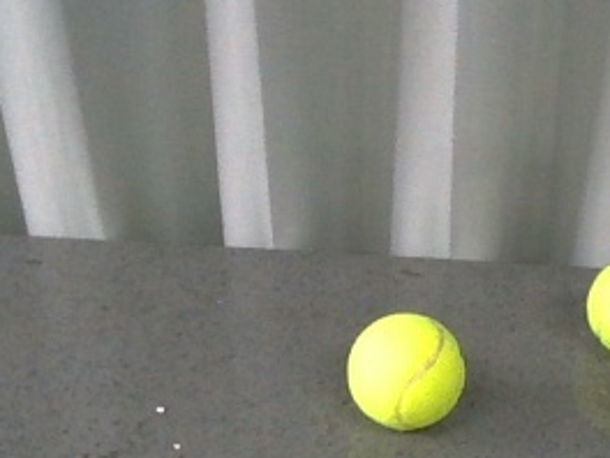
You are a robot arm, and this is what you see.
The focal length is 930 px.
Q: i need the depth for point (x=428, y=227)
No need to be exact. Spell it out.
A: Seven hundred three millimetres.
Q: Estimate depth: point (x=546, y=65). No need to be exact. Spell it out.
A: Six hundred forty-eight millimetres.
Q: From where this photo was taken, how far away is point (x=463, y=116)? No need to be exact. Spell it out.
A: Six hundred fifty millimetres.
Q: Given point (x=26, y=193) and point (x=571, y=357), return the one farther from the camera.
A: Point (x=26, y=193).
